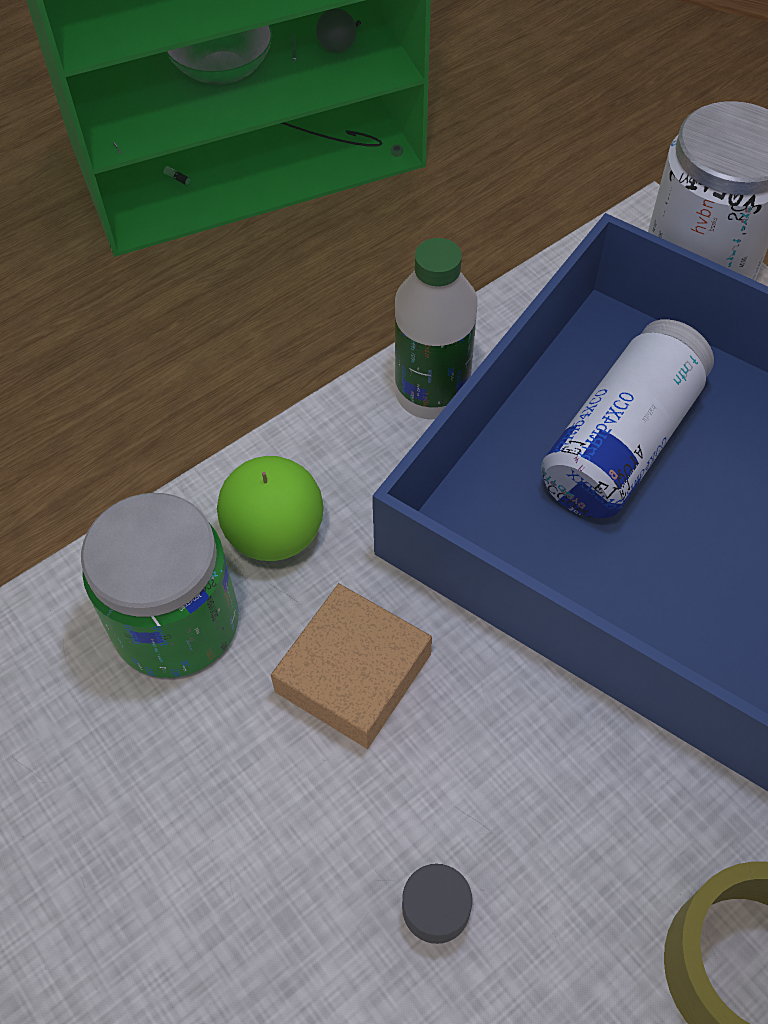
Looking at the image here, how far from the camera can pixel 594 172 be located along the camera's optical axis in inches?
76.64

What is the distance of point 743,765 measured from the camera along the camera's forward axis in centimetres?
66.5

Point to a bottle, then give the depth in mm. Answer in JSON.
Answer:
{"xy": [433, 330], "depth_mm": 734}

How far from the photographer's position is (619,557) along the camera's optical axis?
0.752 meters

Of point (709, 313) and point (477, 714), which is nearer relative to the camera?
point (477, 714)

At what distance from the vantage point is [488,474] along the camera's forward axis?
2.587 ft

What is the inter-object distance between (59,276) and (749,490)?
1.367m

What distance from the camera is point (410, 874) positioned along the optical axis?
64.7 cm

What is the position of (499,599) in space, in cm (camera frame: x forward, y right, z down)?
(69.6, 7.2, 5.5)

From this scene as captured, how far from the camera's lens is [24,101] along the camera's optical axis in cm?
206.0

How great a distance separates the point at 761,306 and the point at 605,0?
1.665 metres

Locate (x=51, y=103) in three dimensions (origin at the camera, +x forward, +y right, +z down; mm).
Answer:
(2057, -615, -756)

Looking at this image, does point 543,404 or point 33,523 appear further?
point 33,523

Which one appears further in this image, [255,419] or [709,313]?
[255,419]

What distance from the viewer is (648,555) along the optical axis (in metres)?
0.753

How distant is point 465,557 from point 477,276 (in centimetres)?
121.7

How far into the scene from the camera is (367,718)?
2.186 feet

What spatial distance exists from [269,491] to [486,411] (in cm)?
17.8
